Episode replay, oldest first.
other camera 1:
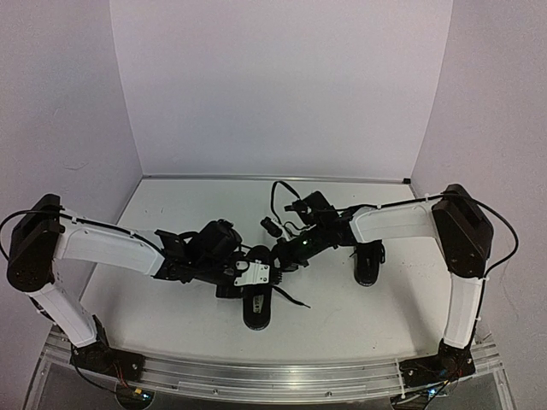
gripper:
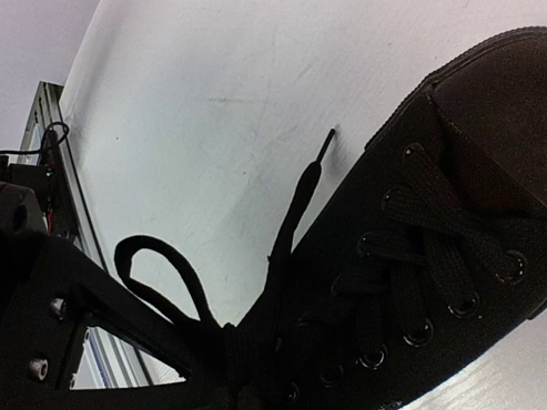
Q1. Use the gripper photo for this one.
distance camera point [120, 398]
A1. That's 3.9 inches.

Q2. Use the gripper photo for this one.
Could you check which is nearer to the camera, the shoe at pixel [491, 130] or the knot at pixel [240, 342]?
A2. The shoe is closer.

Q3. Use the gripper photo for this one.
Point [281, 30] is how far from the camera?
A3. The camera is 8.4 inches from point [281, 30].

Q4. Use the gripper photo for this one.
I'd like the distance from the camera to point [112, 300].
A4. About 4.5 inches.

